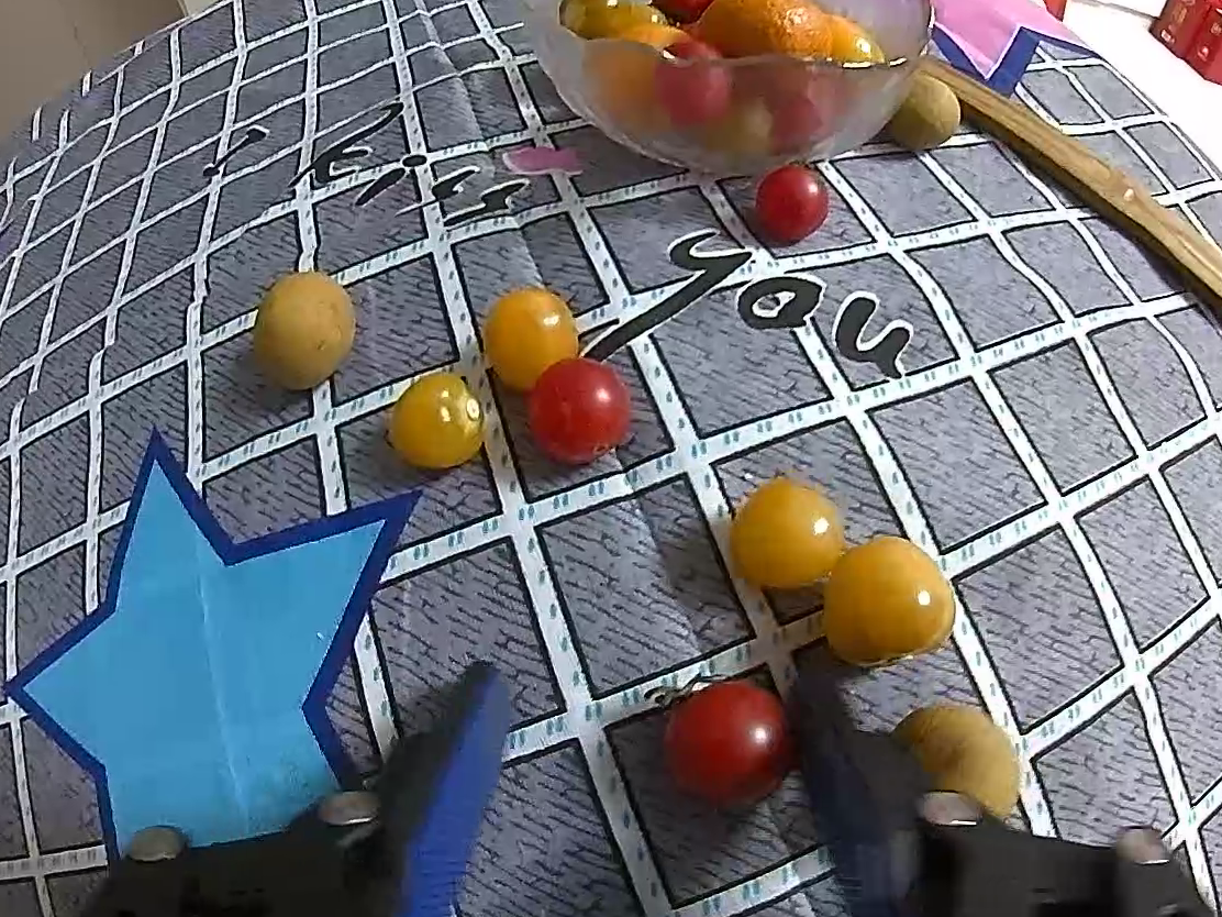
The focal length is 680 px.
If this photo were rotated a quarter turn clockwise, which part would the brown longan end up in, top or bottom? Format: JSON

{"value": "bottom"}

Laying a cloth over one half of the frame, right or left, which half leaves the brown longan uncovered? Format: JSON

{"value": "left"}

